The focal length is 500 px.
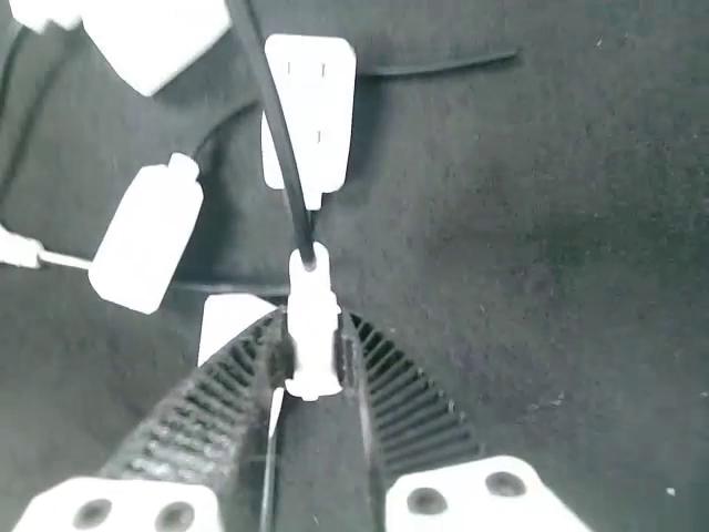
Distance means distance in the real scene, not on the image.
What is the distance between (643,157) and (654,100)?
2.0 centimetres

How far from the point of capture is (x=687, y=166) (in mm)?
170

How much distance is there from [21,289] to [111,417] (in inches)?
2.65

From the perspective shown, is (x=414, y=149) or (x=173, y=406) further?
(x=414, y=149)

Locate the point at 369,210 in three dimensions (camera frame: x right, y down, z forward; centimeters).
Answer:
(0.8, -1.8, 18.9)

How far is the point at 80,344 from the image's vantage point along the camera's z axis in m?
0.212

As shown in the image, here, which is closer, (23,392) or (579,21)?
(579,21)

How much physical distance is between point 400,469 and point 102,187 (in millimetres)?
179

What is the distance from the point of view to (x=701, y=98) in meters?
0.168

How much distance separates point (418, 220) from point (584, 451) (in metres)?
0.100

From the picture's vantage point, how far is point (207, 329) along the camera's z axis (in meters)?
0.177

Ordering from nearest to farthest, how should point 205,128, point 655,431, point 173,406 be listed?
point 173,406 → point 655,431 → point 205,128

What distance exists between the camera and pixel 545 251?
17.8 cm

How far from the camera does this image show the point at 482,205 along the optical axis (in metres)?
0.182

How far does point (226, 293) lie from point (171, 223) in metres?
0.036

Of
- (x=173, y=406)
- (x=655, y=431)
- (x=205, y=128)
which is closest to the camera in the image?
(x=173, y=406)

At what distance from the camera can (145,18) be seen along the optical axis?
0.598ft

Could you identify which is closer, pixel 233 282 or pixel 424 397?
pixel 424 397

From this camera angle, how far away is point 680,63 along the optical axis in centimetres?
16.9

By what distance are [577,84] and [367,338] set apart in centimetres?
12.2

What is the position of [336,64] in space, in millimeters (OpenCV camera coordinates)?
(-4, -64, 167)

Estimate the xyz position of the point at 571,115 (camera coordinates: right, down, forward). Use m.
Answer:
(0.077, -0.050, 0.176)

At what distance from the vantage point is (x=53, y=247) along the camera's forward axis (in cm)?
21.3
